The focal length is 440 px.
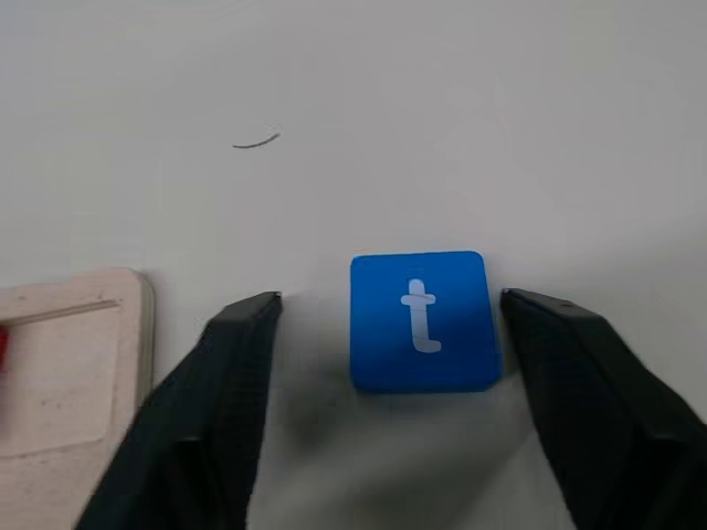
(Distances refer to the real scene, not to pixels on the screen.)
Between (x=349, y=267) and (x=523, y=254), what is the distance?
4.9 cm

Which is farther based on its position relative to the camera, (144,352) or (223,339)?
(144,352)

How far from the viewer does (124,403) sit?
0.11 metres

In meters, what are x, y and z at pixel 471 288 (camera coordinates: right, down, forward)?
(0.031, 0.006, 0.106)

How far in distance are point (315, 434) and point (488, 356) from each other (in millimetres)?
44

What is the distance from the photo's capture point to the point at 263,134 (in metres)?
0.15

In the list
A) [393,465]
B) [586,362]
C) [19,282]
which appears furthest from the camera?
[19,282]

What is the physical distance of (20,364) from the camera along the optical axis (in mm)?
114

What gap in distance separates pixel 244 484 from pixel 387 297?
0.174ft

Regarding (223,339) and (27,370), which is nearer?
(223,339)

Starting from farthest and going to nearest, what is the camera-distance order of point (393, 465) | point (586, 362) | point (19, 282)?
point (19, 282) → point (393, 465) → point (586, 362)

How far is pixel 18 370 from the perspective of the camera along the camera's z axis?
0.373 feet

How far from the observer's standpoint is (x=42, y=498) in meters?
0.10

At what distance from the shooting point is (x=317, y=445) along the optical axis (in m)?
0.10

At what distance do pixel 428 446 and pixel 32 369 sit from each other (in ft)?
0.34

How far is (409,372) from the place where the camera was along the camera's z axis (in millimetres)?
99

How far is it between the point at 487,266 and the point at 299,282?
0.174 ft

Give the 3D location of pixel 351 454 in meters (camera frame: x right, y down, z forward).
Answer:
(0.001, 0.044, 0.099)

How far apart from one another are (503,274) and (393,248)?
3.1 centimetres

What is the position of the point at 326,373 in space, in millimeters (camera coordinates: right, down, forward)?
(-5, 28, 110)

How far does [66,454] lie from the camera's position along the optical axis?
10.3cm

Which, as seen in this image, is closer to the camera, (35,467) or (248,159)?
(35,467)

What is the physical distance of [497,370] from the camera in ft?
0.32
